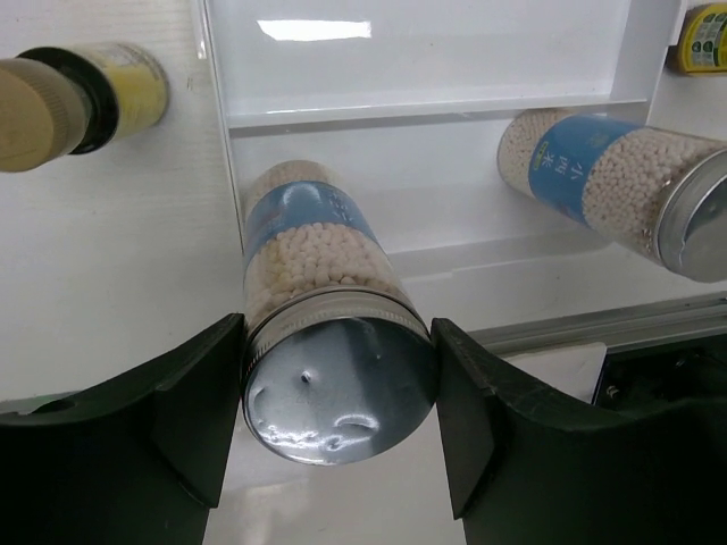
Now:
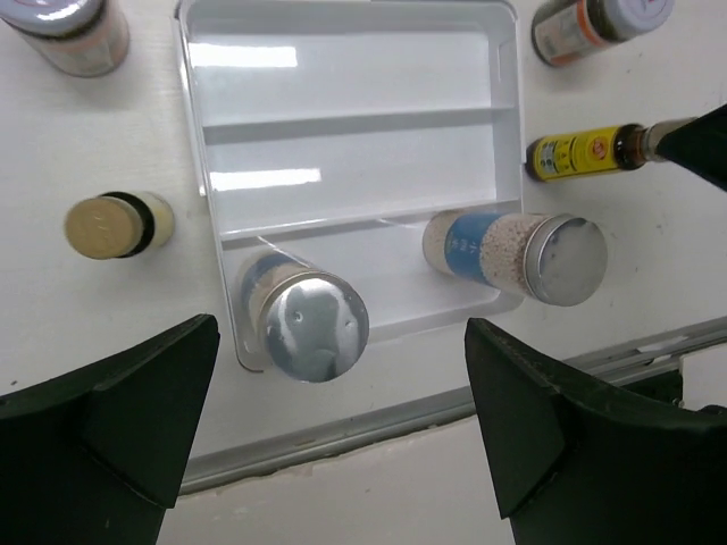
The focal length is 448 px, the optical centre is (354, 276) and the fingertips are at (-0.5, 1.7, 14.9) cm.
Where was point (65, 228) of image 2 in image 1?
out of view
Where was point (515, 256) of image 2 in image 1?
[647, 199]
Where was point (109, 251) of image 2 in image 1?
[24, 157]
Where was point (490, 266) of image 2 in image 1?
[598, 204]
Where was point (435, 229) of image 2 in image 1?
[521, 134]
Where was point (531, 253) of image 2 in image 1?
[679, 202]
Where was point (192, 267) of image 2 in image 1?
[194, 156]
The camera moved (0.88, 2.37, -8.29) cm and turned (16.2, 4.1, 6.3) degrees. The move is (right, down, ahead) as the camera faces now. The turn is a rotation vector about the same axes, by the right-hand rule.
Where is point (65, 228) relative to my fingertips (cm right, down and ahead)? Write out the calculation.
In image 1: out of view, so can't triangulate
Estimated depth: about 19.2 cm
Right of the camera: about -12.6 cm
Down from the camera: about -2.1 cm
Offset = (right, down, depth) - fingertips = (-12.6, -2.1, 19.2) - (-0.5, 1.7, 14.9) = (-12.1, -3.8, 4.3) cm
Between the fingers? no
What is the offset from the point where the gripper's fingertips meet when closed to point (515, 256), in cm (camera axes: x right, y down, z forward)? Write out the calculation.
In image 1: (647, 199)
Lens distortion: small
Corrected for the turn = (647, 199) rotated by (-16.2, -4.1, -6.3) degrees = (596, 299)
Shift in x = 596 - 515 = 81 px
Pixels from centre = 596 - 354 = 242 px
Depth = (focal length * move right - pixels from centre * move ahead) / shift = (448 * 0.88 - 242 * (-8.29)) / 81 = (394.24 - (-2006.18)) / 81 = 2400.42 / 81 = 29.6 cm
Right of the camera = (x - centre x) * depth / focal length = (515 - 354) * 29.6 / 448 = 10.6 cm
Down from the camera = (y - centre y) * depth / focal length = (256 - 276) * 29.6 / 448 = -1.3 cm
Offset = (right, down, depth) - fingertips = (10.6, -1.3, 29.6) - (-0.5, 1.7, 14.9) = (11.1, -3.0, 14.7) cm
Between the fingers? no
